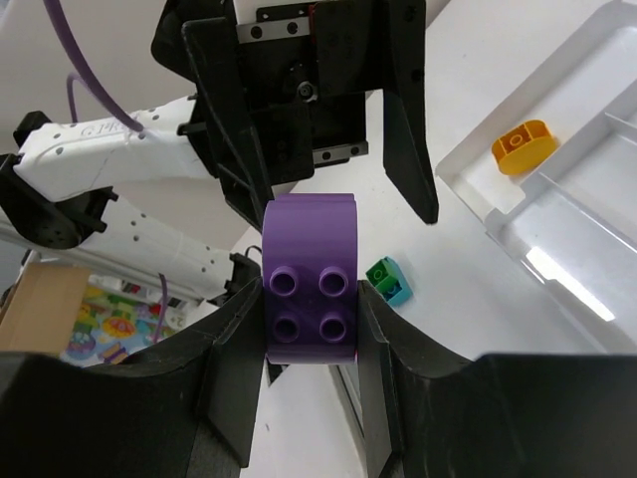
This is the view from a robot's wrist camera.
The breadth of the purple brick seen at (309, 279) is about 1.2 inches.
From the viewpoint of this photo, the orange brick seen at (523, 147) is 16.8 inches away.
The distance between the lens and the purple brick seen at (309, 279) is 5.0 inches.
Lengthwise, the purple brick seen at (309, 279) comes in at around 2.3 inches.
